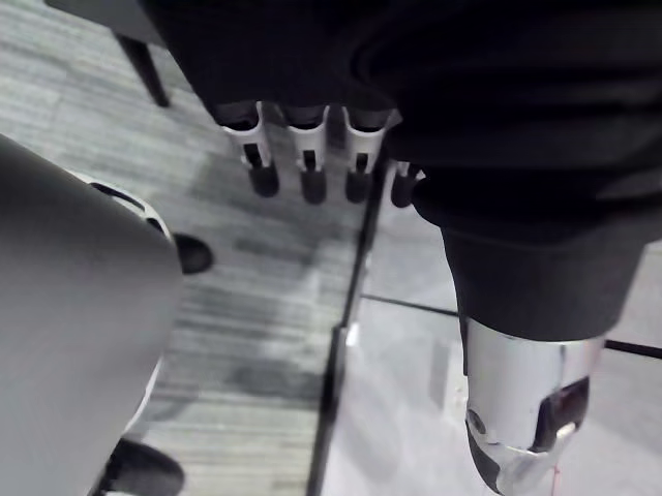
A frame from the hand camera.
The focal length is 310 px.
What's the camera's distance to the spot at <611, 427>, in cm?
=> Around 20.6 centimeters.
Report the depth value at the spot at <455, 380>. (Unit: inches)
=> Around 13.1 inches.
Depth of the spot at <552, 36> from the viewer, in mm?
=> Around 39 millimeters.
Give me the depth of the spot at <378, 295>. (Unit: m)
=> Around 0.523 meters.
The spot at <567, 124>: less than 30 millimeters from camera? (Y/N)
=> N.
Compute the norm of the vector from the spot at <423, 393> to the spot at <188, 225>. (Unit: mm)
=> Around 459 millimeters.
